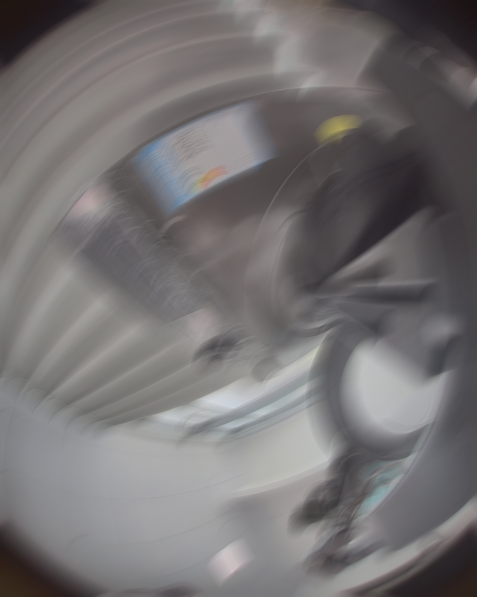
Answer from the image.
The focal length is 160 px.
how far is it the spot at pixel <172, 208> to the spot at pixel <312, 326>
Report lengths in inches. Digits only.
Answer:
15.5
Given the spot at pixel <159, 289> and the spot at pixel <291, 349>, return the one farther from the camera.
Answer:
spot at pixel <291, 349>
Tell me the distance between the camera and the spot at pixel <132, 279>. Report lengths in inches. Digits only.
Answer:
6.4
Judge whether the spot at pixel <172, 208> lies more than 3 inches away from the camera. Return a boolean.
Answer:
True
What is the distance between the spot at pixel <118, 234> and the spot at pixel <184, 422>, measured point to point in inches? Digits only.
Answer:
100.6
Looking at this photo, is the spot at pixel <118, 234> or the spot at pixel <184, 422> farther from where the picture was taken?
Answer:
spot at pixel <184, 422>
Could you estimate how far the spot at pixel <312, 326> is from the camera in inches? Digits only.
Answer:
15.3
